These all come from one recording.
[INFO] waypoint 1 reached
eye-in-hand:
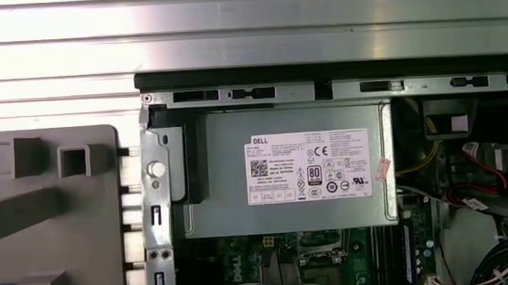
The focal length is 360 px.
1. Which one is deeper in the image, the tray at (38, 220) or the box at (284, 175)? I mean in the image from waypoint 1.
the tray
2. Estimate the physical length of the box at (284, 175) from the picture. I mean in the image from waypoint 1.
0.11 meters
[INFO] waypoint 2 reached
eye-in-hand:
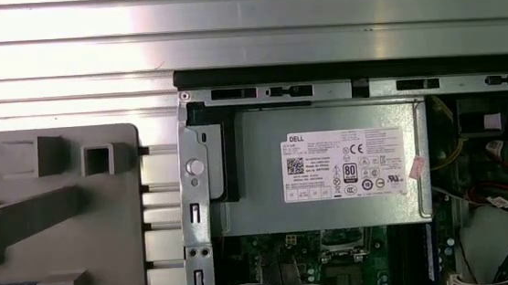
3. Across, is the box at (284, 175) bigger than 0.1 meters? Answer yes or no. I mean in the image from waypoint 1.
no
